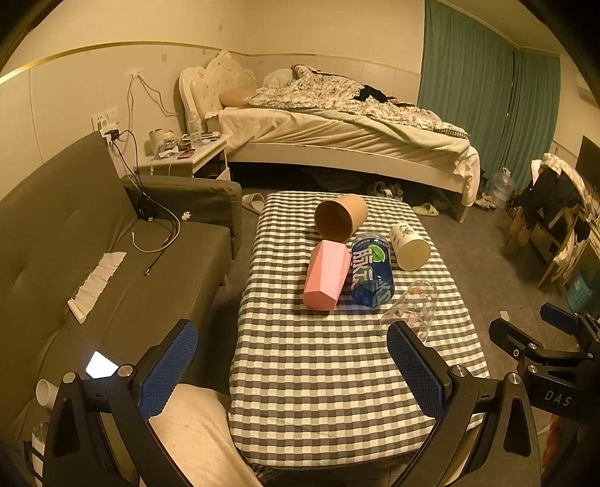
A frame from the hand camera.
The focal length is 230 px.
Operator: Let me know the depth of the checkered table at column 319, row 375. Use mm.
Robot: 268 mm.
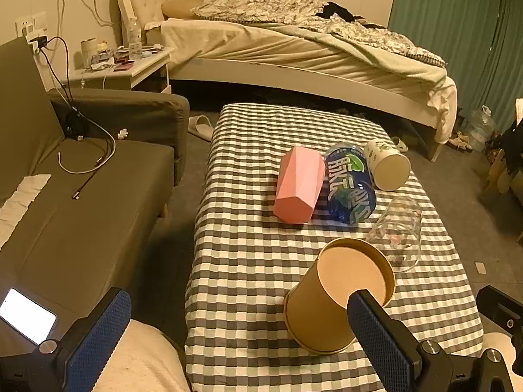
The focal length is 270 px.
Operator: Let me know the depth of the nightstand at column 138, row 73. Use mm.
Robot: 914 mm.
